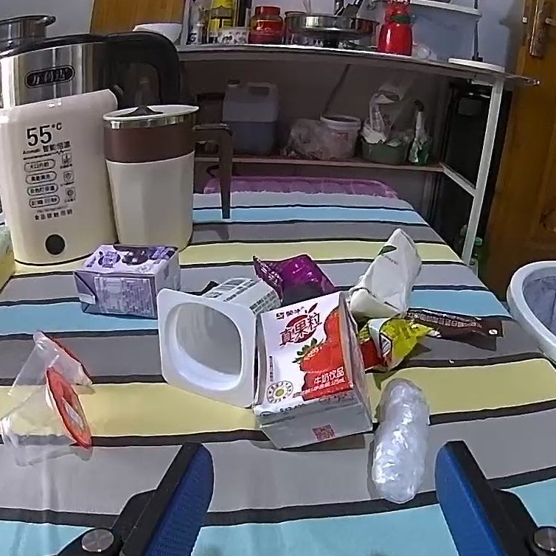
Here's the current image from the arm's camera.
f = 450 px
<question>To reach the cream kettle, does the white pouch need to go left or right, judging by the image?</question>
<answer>left</answer>
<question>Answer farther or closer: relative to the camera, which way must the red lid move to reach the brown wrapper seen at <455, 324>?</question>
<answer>farther</answer>
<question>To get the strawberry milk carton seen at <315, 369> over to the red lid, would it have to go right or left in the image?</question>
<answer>left</answer>
